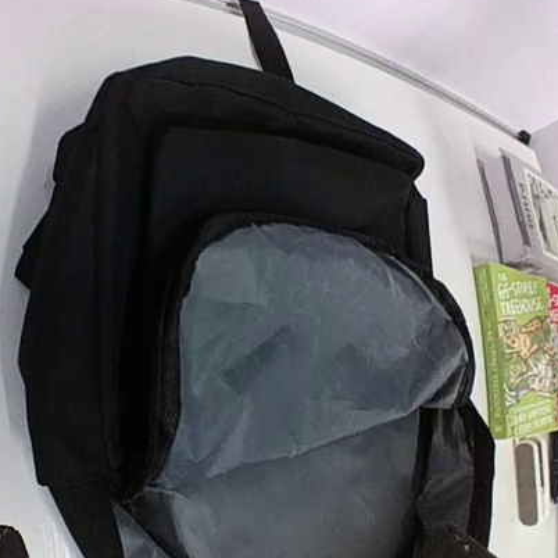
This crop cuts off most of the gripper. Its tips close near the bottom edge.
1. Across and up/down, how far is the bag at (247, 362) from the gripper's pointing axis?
Shift 0.008 m right and 0.043 m down.
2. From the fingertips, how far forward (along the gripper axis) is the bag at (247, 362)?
The bag at (247, 362): 0.153 m.
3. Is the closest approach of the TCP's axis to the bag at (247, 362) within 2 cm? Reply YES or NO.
NO
